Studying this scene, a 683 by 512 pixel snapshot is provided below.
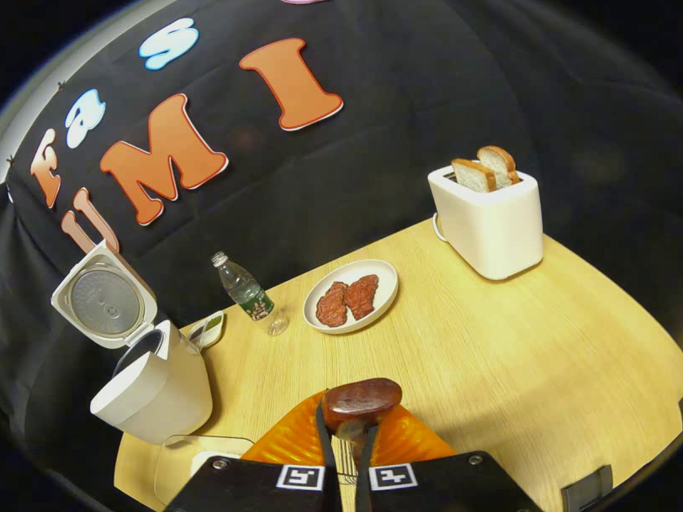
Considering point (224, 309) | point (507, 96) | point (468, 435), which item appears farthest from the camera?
point (224, 309)

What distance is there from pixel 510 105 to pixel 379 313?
72.3 cm

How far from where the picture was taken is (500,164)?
30.9 cm

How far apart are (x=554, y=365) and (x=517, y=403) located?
65 millimetres

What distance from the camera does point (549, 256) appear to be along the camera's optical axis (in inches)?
13.23

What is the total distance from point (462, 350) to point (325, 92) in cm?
63.9

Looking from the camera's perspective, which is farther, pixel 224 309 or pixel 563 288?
pixel 224 309

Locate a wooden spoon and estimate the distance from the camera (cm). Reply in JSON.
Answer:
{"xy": [361, 402], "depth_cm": 10.0}

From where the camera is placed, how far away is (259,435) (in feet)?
0.956

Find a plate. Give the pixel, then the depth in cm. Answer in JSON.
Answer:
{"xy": [374, 271], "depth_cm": 53.4}

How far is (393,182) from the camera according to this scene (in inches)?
25.83

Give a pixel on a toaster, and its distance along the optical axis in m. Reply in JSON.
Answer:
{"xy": [489, 224], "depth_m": 0.304}

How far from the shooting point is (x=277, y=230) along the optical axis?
27.63 inches

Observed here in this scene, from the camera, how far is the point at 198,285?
76.6 centimetres

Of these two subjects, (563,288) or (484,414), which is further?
(563,288)

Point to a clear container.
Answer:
[186, 467]

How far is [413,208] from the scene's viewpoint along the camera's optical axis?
69.9 centimetres

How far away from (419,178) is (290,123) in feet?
1.178

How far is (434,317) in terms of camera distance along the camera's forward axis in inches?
14.39

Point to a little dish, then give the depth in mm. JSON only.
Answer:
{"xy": [208, 330], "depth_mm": 665}

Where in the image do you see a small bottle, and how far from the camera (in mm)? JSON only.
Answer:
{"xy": [242, 287], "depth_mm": 481}

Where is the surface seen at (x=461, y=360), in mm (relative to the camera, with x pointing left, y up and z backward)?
(-145, -140, -277)

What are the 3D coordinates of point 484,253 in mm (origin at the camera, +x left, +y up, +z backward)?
(-198, 6, -337)
